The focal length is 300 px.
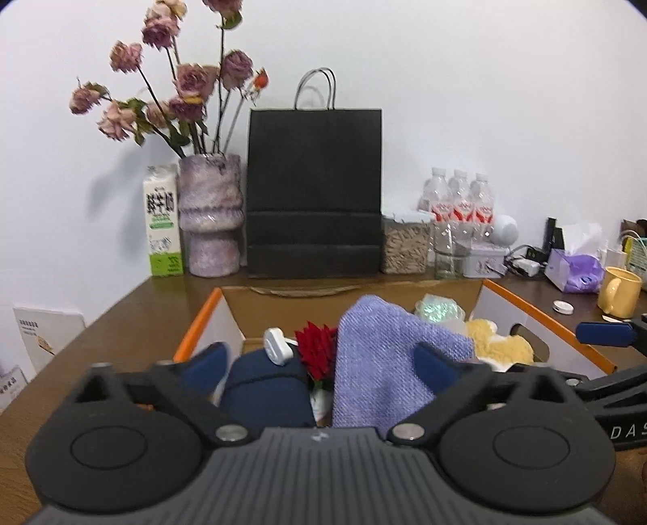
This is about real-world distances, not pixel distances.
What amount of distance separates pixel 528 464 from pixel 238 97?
2.305 feet

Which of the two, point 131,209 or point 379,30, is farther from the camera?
point 131,209

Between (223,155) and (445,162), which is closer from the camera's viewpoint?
(223,155)

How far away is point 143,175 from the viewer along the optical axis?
1.972 feet

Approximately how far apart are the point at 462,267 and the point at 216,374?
1.851ft

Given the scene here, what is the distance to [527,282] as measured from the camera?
54.0cm

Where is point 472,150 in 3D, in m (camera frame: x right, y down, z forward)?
(0.368, -0.292, 0.623)

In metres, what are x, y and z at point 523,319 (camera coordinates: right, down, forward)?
(0.215, 0.052, 0.266)

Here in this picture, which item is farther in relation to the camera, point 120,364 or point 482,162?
point 482,162

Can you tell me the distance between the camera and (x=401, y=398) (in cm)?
17.4

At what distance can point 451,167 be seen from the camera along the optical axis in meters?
0.64

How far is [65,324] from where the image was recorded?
68.9 cm

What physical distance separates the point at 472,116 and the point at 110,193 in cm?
91.5

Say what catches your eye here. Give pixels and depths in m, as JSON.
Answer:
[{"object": "coarse-woven lilac cloth", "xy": [377, 355], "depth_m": 0.193}]

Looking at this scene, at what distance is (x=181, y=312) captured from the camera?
415 mm

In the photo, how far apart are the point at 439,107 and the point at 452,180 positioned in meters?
0.18

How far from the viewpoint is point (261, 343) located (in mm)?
331

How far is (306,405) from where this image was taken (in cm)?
18.3
